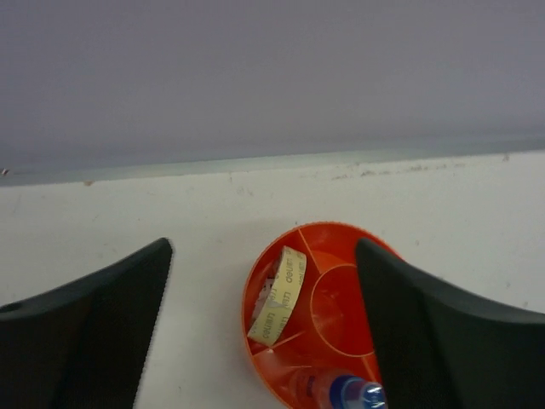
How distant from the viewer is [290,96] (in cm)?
33.7

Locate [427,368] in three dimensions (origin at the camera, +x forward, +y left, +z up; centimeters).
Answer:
(8.1, -3.7, -4.0)

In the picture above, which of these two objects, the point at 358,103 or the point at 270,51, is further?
the point at 358,103

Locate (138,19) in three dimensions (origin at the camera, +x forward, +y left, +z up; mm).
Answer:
(232, 98, 132)

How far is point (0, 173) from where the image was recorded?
0.348m

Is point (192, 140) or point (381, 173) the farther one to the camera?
point (381, 173)

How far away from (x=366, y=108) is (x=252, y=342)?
281mm

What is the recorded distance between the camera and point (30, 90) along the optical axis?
269 mm

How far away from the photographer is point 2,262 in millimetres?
305

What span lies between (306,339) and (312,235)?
8.5 cm

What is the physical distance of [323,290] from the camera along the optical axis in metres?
0.300

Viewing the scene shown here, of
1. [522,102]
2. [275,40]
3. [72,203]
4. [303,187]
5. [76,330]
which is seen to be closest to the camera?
[76,330]

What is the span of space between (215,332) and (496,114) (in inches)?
17.80

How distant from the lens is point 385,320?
0.351ft

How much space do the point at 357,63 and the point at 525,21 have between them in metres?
0.159

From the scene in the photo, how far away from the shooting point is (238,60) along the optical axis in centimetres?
28.3

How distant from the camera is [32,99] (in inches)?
10.91

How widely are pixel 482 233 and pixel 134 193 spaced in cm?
42.4

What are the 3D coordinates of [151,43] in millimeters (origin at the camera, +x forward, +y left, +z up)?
(252, 97, 125)

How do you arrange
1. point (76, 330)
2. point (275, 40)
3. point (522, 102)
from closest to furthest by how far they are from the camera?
point (76, 330) < point (275, 40) < point (522, 102)

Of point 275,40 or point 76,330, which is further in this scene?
point 275,40

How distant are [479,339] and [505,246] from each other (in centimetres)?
43.4

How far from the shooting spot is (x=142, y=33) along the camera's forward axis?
24.2 cm
